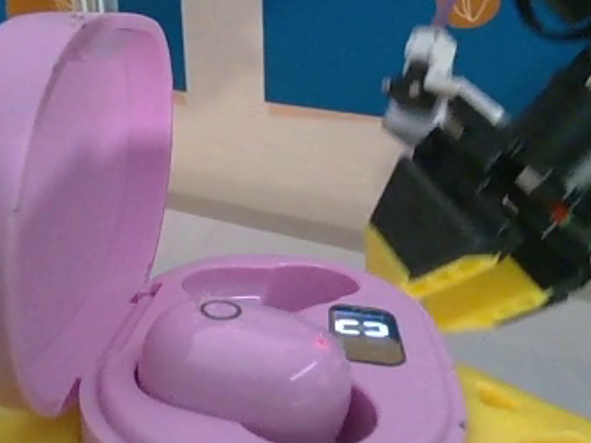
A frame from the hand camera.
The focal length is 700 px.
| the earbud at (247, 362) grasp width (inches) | 0.5 |
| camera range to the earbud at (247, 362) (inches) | 2.8 |
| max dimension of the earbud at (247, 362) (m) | 0.023 |
